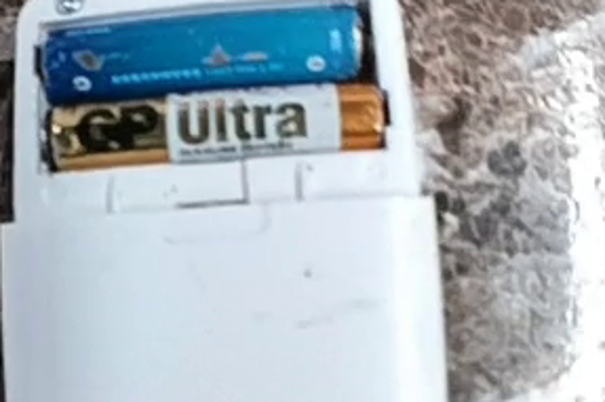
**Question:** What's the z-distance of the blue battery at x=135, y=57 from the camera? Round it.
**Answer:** I'd estimate 9 centimetres.

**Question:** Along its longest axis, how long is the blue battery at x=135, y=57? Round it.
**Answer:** It measures roughly 4 centimetres.

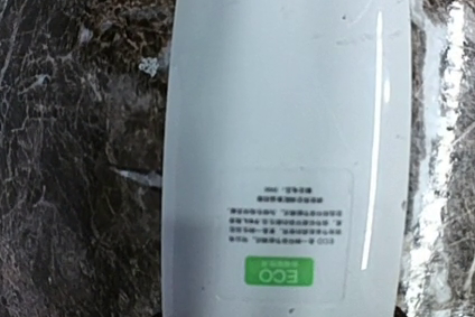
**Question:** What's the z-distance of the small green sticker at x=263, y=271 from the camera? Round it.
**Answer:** I'd estimate 8 centimetres.

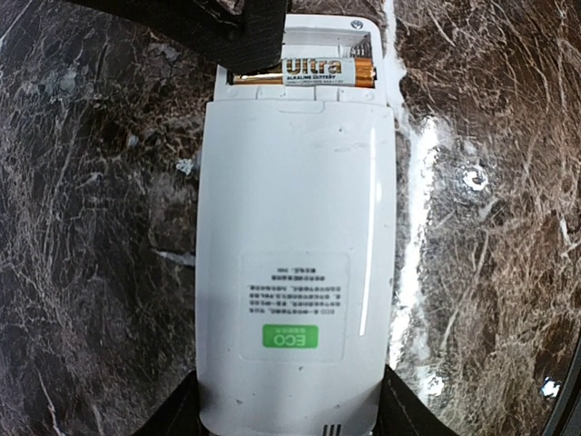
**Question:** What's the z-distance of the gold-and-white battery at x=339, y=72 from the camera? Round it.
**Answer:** I'd estimate 8 centimetres.

